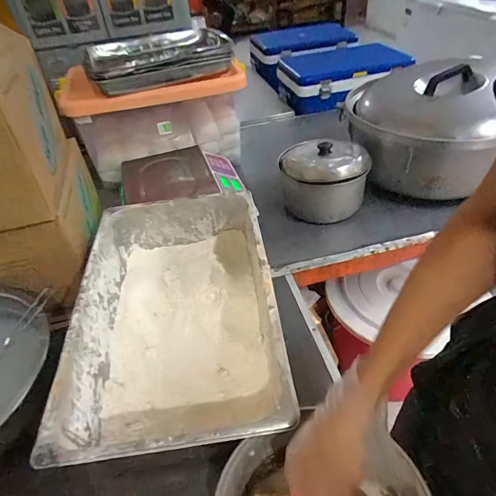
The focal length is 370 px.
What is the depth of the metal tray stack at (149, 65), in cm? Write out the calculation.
Opposite edges: (85, 74), (233, 47)
Real size: about 42.5 cm
Size in the image = sqrt((233 - 85)^2 + (74 - 47)^2) = 150 px
Distance = focal length * real size / size in the image = 370 * 42.5 / 150 = 104.8 cm
